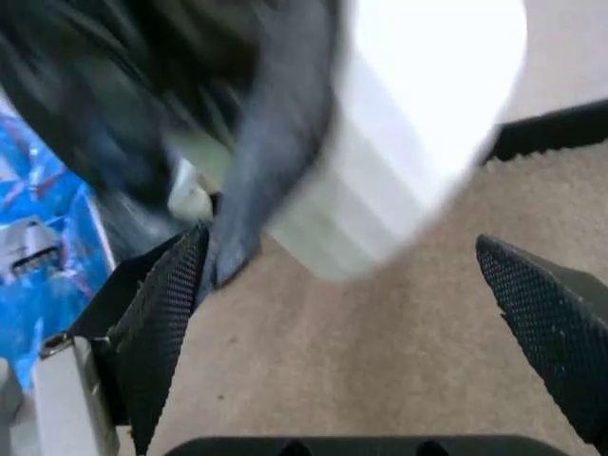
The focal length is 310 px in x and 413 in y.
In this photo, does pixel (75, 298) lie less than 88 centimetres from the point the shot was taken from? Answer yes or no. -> yes
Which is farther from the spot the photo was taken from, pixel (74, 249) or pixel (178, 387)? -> pixel (74, 249)
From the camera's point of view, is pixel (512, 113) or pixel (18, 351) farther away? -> pixel (18, 351)
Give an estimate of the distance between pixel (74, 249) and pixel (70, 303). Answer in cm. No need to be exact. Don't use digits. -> nine centimetres
